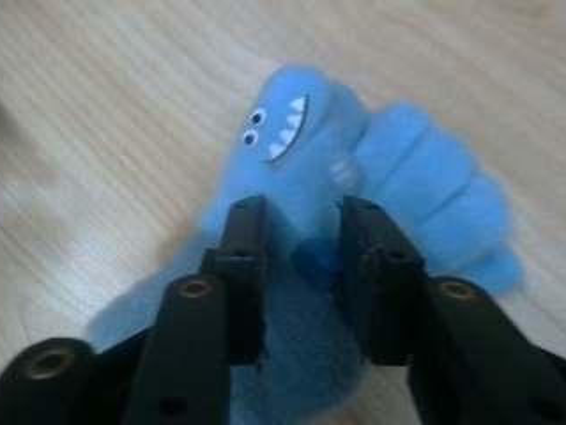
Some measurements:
<question>At what distance from the camera does the fuzzy blue sock-like toy at (x=386, y=169) appear in cm?</question>
<answer>12.3</answer>
<question>Does pixel (x=152, y=390) fall at a range of less than 10 cm from the camera?</question>
<answer>yes</answer>
<question>Now determine: pixel (x=336, y=250) or pixel (x=552, y=46), which is farther from the camera?</question>
<answer>pixel (x=552, y=46)</answer>
<question>what is the distance from camera to pixel (x=428, y=34) minus the distance to pixel (x=384, y=270)
I need it in cm.</question>
<answer>8.5</answer>
<question>What's the straight distance from pixel (x=152, y=390) over to the fuzzy blue sock-like toy at (x=386, y=169) in cm?</question>
<answer>9.7</answer>
